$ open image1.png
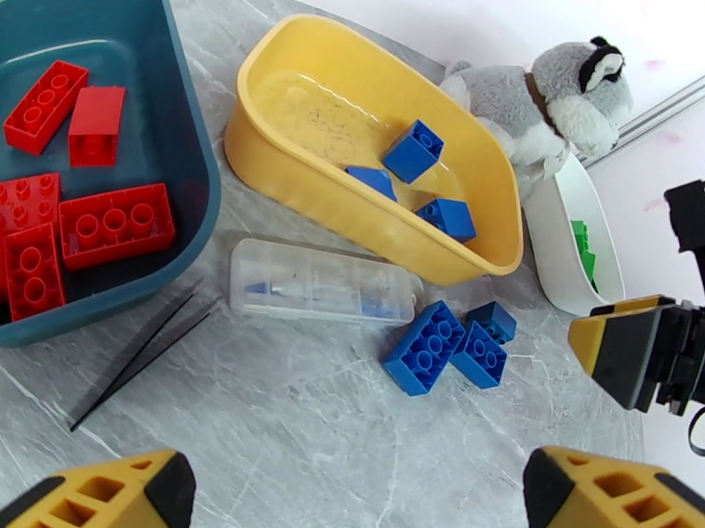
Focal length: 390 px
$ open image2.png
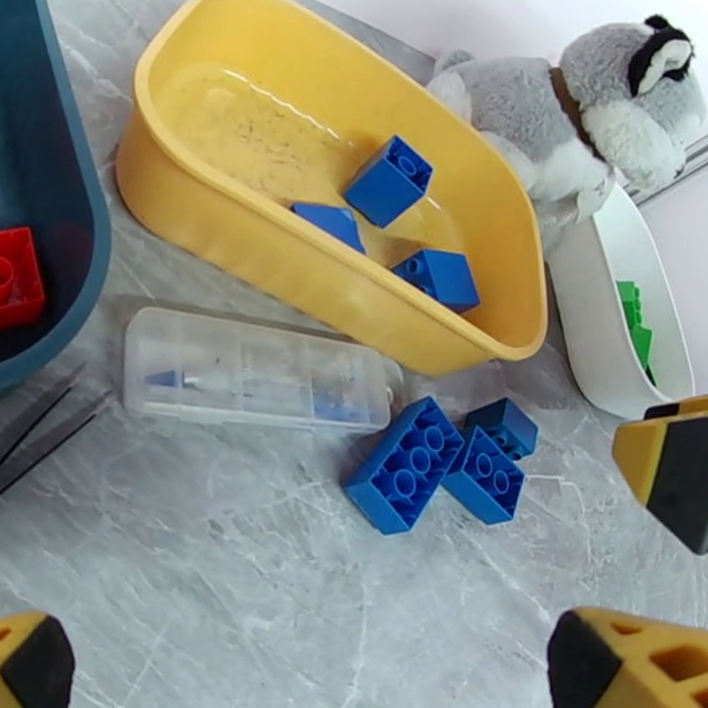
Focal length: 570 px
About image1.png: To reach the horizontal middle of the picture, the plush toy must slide left.
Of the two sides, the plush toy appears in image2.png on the right.
